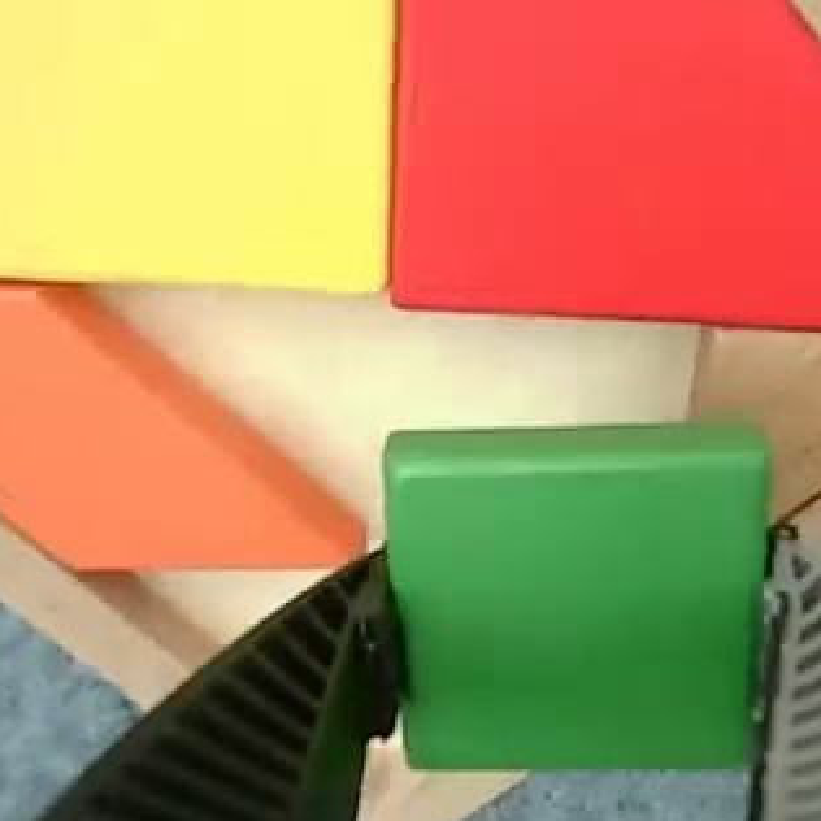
(1) Compared to 2 centimeters, is the green square at (578, 570) wider? (Y/N)
Solution: Y
(2) What is the direct line distance between the red triangle at (635, 141) and the green square at (578, 570)?
Solution: 4.3 centimeters
(3) Depth to the green square at (578, 570), please.
Solution: 11.7 centimeters
(4) What's the depth of the red triangle at (635, 141) in this frame?
Solution: 11.6 centimeters
